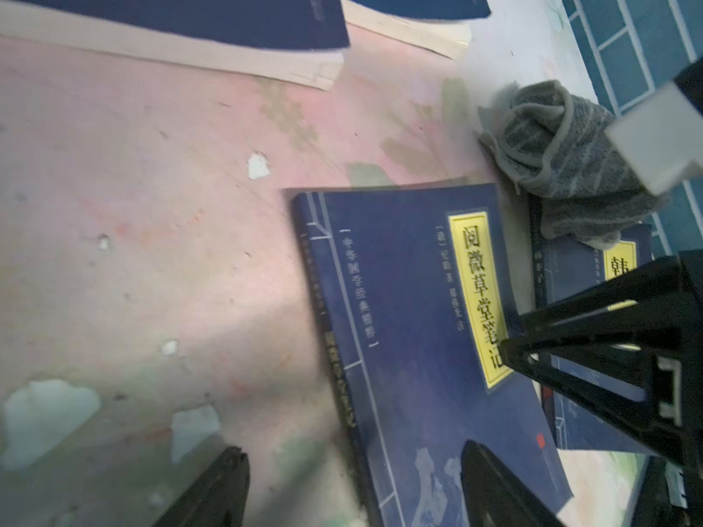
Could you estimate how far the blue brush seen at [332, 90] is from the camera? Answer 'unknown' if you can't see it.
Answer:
unknown
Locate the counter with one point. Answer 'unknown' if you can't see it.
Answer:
[101, 183]
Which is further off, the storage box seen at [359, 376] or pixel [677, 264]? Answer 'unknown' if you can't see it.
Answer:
unknown
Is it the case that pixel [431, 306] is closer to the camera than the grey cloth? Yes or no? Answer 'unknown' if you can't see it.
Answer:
Yes.
